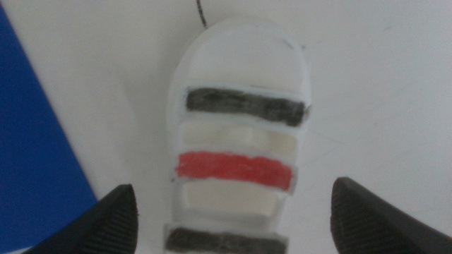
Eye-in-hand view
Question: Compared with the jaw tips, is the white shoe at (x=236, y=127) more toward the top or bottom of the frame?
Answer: top

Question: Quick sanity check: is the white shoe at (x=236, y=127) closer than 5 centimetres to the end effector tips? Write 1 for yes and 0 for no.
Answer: 1

